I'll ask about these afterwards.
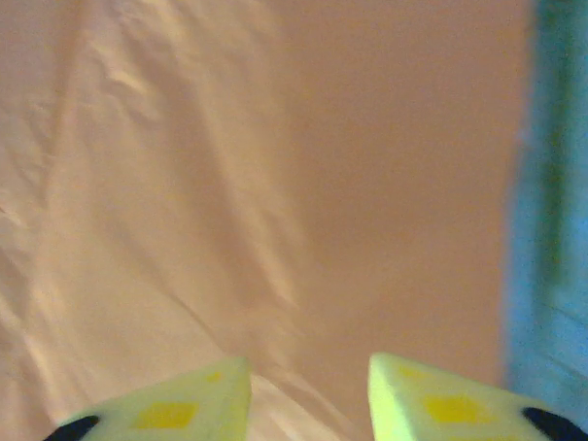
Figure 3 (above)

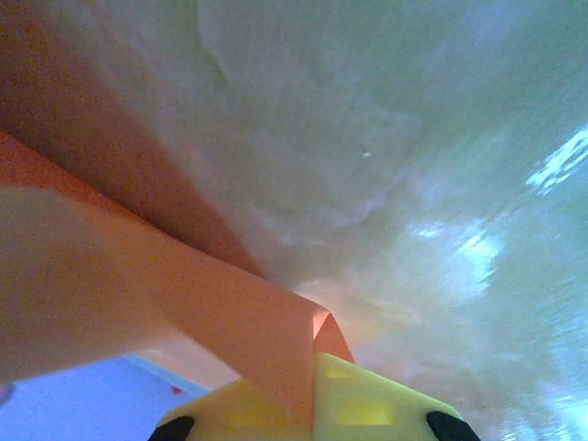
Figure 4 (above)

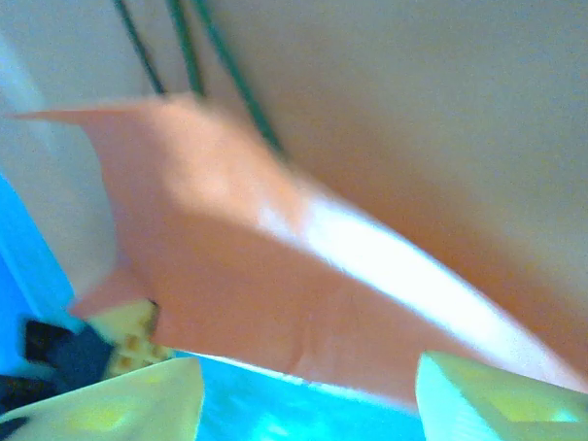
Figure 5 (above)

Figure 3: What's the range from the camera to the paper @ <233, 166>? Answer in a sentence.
From the lens, the paper @ <233, 166> is about 231 mm away.

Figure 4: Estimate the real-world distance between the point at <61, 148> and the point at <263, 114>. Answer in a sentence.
The segment joining the point at <61, 148> and the point at <263, 114> has a length of 104 mm.

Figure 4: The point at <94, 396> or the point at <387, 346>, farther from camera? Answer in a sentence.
Out of the point at <94, 396> and the point at <387, 346>, the one further from the camera is the point at <94, 396>.

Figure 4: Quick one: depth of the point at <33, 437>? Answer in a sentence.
The distance from the camera to the point at <33, 437> comes out to 646 mm.

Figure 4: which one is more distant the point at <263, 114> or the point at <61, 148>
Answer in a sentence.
When the point at <263, 114> and the point at <61, 148> are compared by camera distance, the farther is the point at <61, 148>.

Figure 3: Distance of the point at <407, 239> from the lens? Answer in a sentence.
The z-distance from the camera to the point at <407, 239> is 217 mm.

